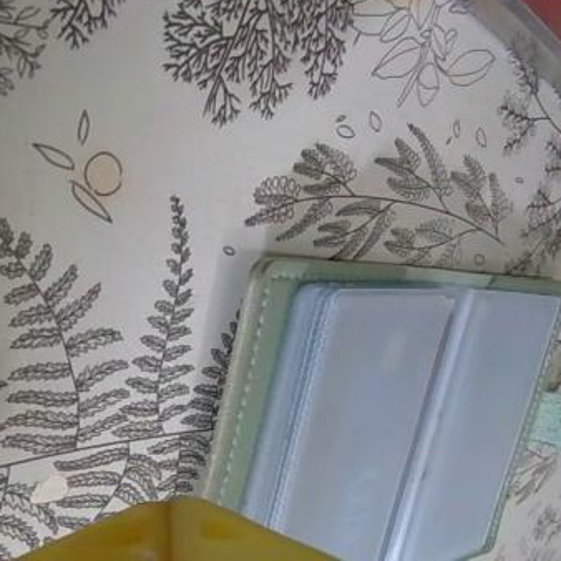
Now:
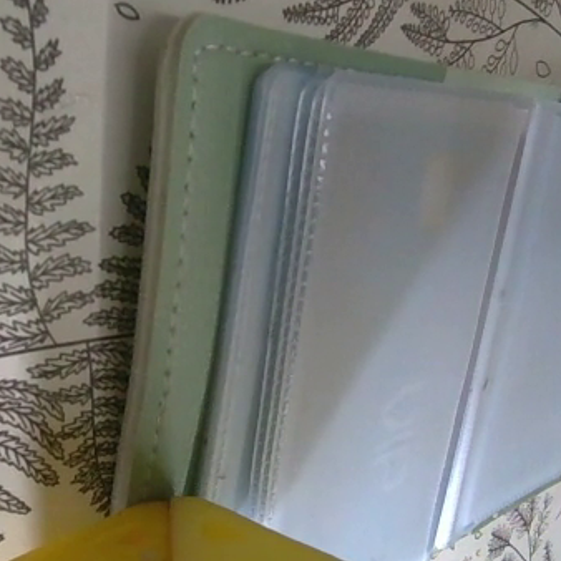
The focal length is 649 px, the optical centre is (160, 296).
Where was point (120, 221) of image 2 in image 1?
[208, 364]
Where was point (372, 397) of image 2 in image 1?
[345, 479]
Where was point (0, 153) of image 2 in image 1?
[155, 329]
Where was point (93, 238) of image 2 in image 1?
[193, 373]
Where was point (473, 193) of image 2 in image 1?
[422, 349]
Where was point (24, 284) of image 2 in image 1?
[154, 399]
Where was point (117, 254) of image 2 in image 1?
[203, 383]
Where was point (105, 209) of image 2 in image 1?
[201, 358]
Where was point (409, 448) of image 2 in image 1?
[367, 516]
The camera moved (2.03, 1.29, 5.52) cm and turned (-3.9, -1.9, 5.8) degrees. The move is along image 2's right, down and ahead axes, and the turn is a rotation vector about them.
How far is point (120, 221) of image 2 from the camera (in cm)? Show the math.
Same point in image 1: (208, 364)
Lens distortion: small
Corrected for the turn = (208, 364) rotated by (3.9, 1.9, -5.8) degrees = (234, 314)
Shift in x = 234 - 120 = 114 px
Pixels from centre = 234 - 160 = 74 px
Depth = (focal length * move right - pixels from centre * move ahead) / shift = (649 * 2.03 - 74 * 5.52) / 114 = (1317.47 - 408.48) / 114 = 908.99 / 114 = 8.0 cm
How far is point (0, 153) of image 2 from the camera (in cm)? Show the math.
Same point in image 1: (155, 329)
Lens distortion: small
Corrected for the turn = (155, 329) rotated by (3.9, 1.9, -5.8) degrees = (178, 284)
Shift in x = 178 - 0 = 178 px
Pixels from centre = 178 - 160 = 18 px
Depth = (focal length * move right - pixels from centre * move ahead) / shift = (649 * 2.03 - 18 * 5.52) / 178 = (1317.47 - 99.36) / 178 = 1218.11 / 178 = 6.8 cm
